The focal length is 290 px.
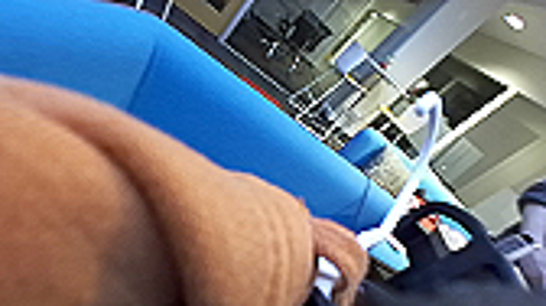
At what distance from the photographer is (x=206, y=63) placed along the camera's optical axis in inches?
27.92

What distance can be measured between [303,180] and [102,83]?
1.831ft

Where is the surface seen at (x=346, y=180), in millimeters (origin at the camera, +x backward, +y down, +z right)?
(-892, 60, 236)

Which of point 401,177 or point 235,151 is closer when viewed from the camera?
point 235,151

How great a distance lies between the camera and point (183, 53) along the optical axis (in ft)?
2.225

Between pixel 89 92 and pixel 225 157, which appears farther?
pixel 225 157

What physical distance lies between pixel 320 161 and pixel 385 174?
101.0 centimetres

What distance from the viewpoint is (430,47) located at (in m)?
3.380

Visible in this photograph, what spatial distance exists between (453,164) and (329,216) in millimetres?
3937

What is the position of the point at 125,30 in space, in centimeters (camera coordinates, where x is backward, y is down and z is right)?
(-57.0, -25.5, -28.3)

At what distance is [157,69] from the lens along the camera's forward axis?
0.673 m

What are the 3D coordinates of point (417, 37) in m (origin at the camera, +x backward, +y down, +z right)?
(-3.289, -1.400, 1.683)

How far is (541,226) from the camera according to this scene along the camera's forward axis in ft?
2.739

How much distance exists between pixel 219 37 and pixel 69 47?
313.8cm

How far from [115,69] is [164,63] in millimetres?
113

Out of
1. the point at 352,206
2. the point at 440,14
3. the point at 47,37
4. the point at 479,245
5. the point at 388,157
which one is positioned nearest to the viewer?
the point at 47,37

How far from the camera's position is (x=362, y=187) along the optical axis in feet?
3.031

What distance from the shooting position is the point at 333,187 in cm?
88.0

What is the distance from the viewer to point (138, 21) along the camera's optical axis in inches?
23.56

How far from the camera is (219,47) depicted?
3.240 m

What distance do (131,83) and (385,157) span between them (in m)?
1.430

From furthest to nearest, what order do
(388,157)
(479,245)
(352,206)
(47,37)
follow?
(388,157) → (352,206) → (479,245) → (47,37)

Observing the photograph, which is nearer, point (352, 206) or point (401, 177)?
point (352, 206)
